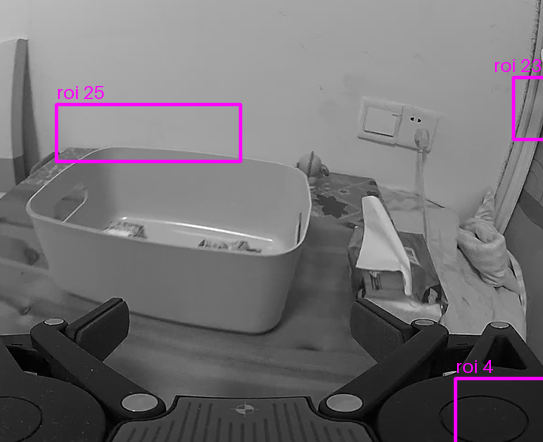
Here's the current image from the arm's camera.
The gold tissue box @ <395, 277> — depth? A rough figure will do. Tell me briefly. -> Approximately 35cm.
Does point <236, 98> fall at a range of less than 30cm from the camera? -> nope
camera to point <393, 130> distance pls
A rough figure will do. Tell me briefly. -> 69cm or so.
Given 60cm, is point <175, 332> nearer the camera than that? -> yep
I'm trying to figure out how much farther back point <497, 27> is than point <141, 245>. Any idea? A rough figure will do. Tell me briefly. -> Something like 27cm.
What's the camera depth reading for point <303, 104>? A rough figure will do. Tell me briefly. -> It's 68cm away.
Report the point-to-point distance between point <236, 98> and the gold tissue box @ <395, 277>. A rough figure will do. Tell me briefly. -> Roughly 49cm.
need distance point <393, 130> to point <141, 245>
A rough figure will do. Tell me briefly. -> Somewhere around 59cm.
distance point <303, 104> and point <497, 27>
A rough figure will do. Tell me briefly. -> Roughly 49cm in a straight line.
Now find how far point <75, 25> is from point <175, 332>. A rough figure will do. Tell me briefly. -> The distance is about 69cm.
